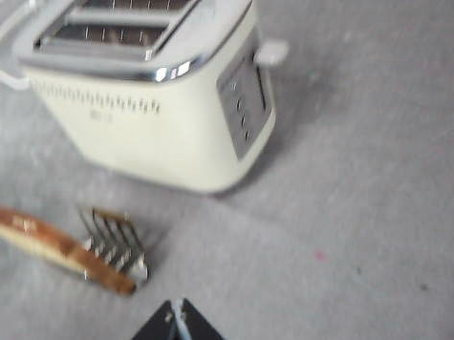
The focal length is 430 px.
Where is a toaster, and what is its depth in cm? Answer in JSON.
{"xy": [155, 85], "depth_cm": 35.9}
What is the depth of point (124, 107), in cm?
40.3
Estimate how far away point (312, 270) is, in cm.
40.7
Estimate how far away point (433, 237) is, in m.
0.39
